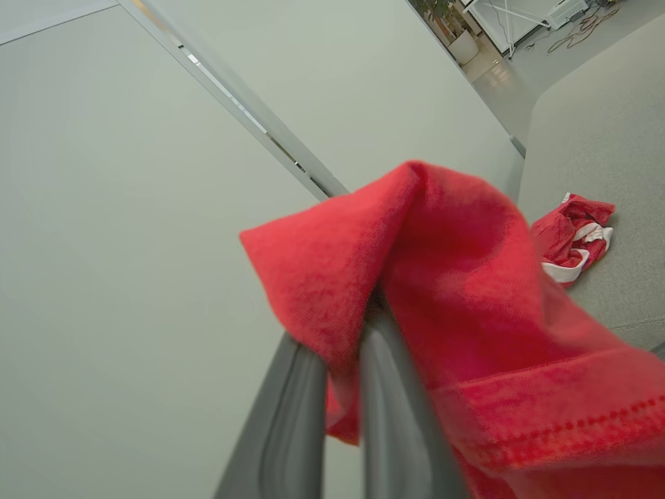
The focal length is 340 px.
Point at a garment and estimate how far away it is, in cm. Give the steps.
Position in the image: (571, 233)
Edge pixels: (554, 210), (598, 259)
Size in the image = sqrt((598 - 554)^2 + (259 - 210)^2) = 66 px
Actual size ≈ 9.8 cm
Distance from the camera = focal length * actual size / size in the image = 340 * 9.8 / 66 = 50.5 cm
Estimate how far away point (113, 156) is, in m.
0.523
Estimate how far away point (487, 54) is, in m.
3.743
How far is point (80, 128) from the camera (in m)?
0.506
